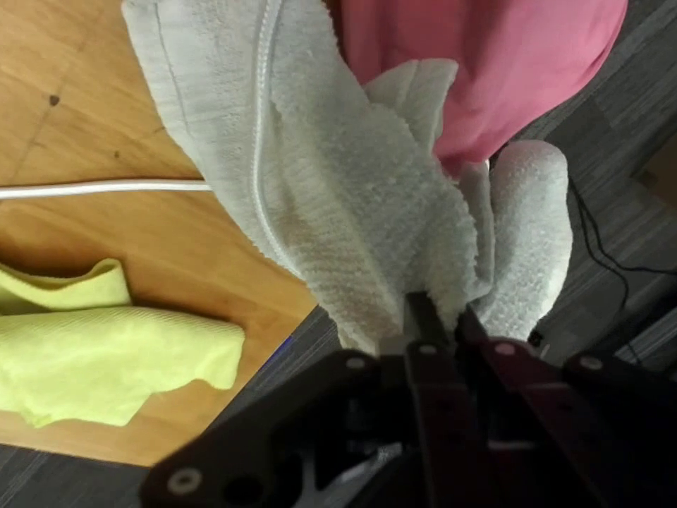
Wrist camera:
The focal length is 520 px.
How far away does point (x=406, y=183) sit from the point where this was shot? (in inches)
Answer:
6.9
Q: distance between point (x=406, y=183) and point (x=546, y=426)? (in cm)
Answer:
10.1
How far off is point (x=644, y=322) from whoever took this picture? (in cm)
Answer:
217.8
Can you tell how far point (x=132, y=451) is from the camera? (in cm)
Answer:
48.2
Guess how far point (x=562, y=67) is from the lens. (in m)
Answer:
0.295
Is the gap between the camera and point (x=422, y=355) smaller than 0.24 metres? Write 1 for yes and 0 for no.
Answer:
1
